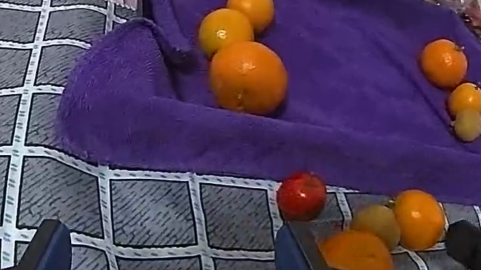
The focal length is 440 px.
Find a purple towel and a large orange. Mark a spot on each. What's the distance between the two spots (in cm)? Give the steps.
Purple towel: at (359, 118), depth ≈ 27.2 cm
Large orange: at (247, 73), depth ≈ 21.8 cm
Gap across the image ≈ 8.8 cm
Depth gap = 27.2 − 21.8 = 5.4 cm
Distance = √(gap across the image² + depth gap²) = √(8.8² + 5.4²) = 10.3 cm
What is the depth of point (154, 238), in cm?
18.4
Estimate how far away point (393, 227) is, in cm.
19.9
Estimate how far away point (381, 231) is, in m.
0.196
